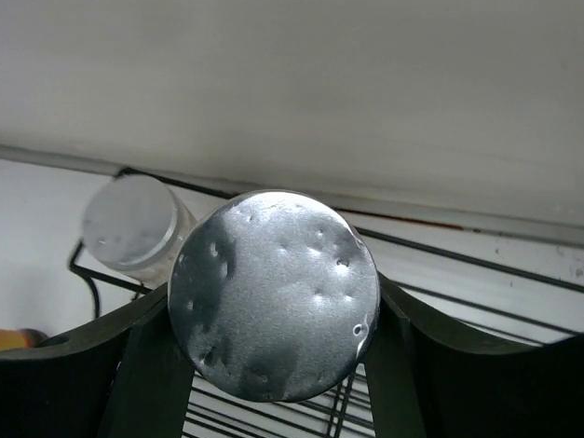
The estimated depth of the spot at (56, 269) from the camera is 51.0 cm.
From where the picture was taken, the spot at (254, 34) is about 29.9 cm away.
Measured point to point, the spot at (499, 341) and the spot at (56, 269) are 57.6 cm apart.
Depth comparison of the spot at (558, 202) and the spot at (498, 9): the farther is the spot at (558, 202).
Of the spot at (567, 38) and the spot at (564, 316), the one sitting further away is the spot at (564, 316).
